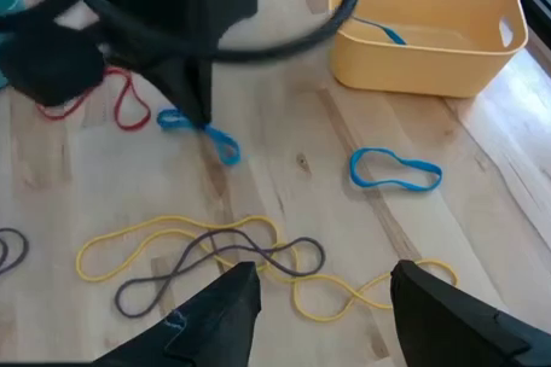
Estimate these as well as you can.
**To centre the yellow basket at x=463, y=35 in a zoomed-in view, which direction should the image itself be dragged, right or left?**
left

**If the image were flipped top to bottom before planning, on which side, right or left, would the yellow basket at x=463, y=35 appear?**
right

